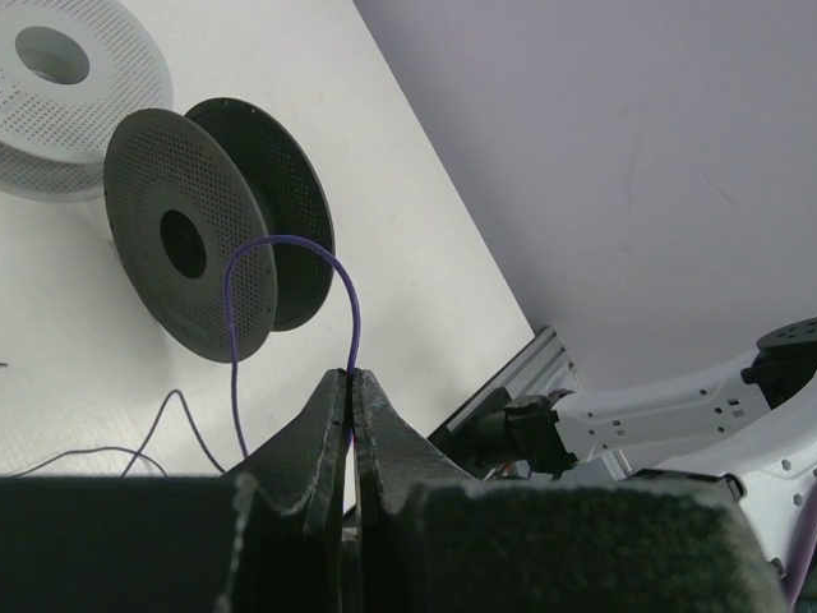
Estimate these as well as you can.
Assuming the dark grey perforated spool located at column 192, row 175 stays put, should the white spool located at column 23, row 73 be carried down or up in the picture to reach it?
Down
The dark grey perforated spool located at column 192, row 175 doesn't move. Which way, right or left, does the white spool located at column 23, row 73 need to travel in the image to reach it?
Right
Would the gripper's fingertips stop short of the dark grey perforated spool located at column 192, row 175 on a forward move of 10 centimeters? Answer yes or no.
Yes
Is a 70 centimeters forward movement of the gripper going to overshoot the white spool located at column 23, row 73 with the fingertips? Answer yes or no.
Yes
